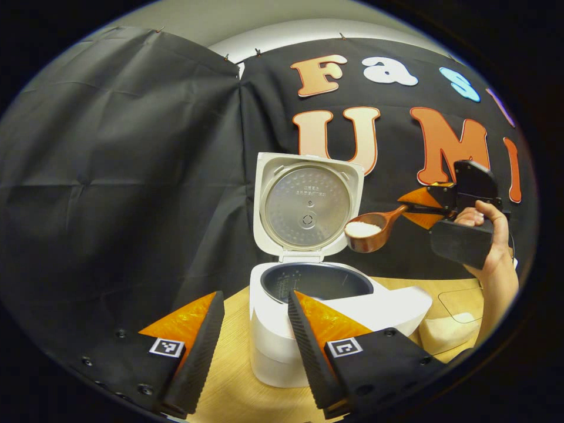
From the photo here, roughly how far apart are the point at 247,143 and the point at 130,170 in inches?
22.52

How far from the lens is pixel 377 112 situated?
0.521m

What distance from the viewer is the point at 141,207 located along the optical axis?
18.97 inches

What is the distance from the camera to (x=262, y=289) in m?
0.267

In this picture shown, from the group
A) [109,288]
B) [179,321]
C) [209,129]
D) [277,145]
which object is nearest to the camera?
[179,321]

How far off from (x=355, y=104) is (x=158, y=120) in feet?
2.393

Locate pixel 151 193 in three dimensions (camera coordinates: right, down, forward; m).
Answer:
(-0.430, -0.071, 0.511)

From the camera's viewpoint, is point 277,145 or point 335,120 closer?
point 335,120

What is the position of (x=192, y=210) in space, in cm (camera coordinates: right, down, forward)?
(-34.3, -0.8, 66.3)

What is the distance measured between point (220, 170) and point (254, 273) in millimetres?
586

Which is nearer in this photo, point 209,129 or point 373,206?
point 373,206

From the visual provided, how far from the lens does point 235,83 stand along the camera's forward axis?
0.865 meters

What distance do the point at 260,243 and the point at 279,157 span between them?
21.6 centimetres

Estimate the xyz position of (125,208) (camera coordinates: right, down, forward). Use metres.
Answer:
(-0.479, -0.013, 0.431)

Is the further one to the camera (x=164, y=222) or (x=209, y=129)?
(x=209, y=129)

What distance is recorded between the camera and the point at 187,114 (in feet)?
1.973

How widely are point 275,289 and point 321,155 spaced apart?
0.551m

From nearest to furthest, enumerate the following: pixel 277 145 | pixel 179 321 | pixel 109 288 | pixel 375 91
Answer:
pixel 179 321 < pixel 109 288 < pixel 375 91 < pixel 277 145

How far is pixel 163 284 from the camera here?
0.539 m

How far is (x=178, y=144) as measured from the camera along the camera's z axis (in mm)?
581

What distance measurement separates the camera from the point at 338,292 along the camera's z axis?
1.258ft

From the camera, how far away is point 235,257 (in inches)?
30.71

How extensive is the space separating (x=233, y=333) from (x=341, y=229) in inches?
14.72
